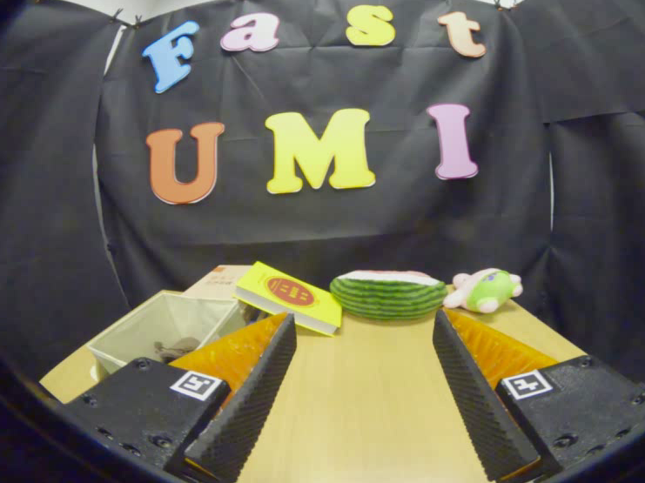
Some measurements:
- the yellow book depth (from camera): 645mm
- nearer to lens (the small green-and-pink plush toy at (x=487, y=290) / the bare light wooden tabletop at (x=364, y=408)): the bare light wooden tabletop
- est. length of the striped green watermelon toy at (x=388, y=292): 287mm
